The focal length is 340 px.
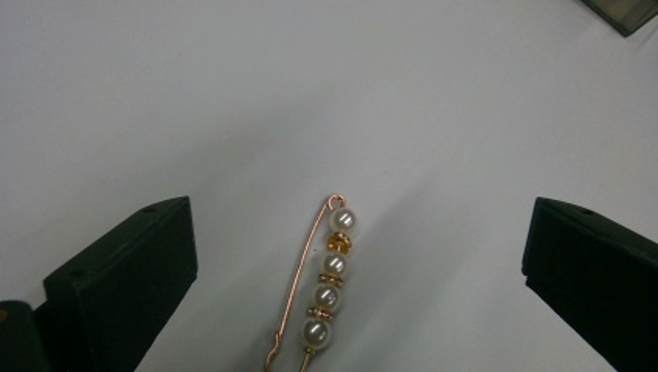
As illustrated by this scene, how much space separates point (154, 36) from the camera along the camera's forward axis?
178 mm

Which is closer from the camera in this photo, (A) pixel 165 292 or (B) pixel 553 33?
(A) pixel 165 292

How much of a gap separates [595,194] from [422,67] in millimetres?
121

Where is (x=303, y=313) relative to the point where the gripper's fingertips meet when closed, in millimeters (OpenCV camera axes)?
(-20, 44, 21)

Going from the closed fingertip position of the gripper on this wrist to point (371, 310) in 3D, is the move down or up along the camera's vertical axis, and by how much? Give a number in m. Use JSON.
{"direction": "down", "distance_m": 0.044}

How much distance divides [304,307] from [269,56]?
0.133 m

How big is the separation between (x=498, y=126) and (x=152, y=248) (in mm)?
191

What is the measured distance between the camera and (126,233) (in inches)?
2.71

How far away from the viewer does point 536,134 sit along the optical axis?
199mm

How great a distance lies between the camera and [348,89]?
0.613 ft

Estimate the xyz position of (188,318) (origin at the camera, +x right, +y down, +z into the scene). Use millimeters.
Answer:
(-53, 50, 127)

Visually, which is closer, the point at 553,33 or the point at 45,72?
the point at 45,72

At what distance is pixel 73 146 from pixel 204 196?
0.061 meters

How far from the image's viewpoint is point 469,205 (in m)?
0.170

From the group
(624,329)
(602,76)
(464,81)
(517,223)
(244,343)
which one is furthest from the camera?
(602,76)

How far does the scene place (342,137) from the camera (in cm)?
17.3

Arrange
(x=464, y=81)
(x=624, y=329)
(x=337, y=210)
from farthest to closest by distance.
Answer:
(x=464, y=81) > (x=337, y=210) > (x=624, y=329)

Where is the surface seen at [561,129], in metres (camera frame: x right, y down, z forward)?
(0.141, -0.035, 0.204)

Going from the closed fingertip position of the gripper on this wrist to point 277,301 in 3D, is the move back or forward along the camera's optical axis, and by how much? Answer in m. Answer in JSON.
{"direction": "forward", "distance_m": 0.021}

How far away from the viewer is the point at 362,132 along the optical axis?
17.6 centimetres

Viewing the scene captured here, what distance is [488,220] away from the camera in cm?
16.8

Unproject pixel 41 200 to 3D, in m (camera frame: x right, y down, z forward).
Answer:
(-0.116, 0.006, 0.134)

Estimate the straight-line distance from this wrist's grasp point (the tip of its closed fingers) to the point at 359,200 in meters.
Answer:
0.046

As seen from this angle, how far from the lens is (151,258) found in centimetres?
7.0

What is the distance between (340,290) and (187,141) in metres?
0.097

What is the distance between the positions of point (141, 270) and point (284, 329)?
7.8 centimetres

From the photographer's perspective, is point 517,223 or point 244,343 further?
point 517,223
